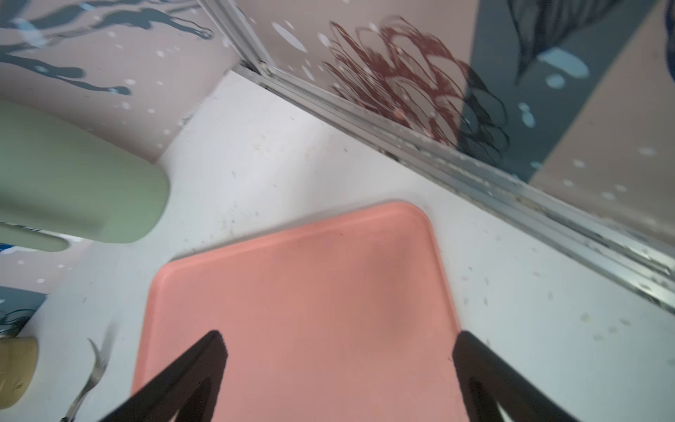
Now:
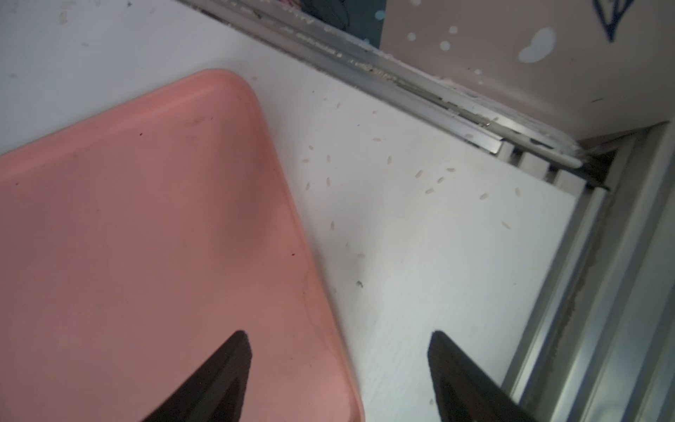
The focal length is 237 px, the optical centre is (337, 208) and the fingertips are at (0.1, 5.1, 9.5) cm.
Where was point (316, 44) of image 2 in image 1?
[465, 174]
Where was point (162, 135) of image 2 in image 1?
[356, 237]
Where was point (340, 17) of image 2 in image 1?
[493, 158]
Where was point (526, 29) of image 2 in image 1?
out of view
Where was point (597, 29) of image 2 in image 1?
out of view
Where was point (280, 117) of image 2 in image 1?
[442, 237]
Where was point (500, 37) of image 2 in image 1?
out of view
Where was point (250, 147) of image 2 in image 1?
[418, 257]
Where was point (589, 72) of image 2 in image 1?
out of view
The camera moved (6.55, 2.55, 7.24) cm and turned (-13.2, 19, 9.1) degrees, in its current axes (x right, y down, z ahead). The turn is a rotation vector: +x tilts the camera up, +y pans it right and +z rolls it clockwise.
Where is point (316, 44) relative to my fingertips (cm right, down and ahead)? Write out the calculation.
Same point in image 1: (465, 174)
Lens distortion: small, but non-square pixels can throw off triangulation
Depth by eye ≈ 22.5 cm
Right of the camera ≈ -2.0 cm
Down from the camera ≈ -14.6 cm
From the fingertips = (right, down, depth) − fingertips = (-2.0, -14.6, 22.5) − (0.1, 5.1, 9.5) = (-2.1, -19.7, 13.0) cm
Between the fingers? no
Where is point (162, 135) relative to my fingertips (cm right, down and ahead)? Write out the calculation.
Same point in image 1: (356, 237)
Lens distortion: small
With the camera's turn undone = (356, 237) rotated by (13.2, -19, -9.1) degrees = (276, 185)
Shift in x = 276 − 162 = 114 px
Pixels from centre = 276 − 337 = -61 px
Depth = (focal length × move right − pixels from centre × move ahead) / shift = (237 × 6.55 − (-61) × 7.24) / 114 = (1552.35 − (-441.64)) / 114 = 1993.99 / 114 = 17.5 cm
Right of the camera ≈ -12.9 cm
Down from the camera ≈ -5.1 cm
From the fingertips = (right, down, depth) − fingertips = (-12.9, -5.1, 17.5) − (0.1, 5.1, 9.5) = (-13.0, -10.2, 8.0) cm
Between the fingers? no
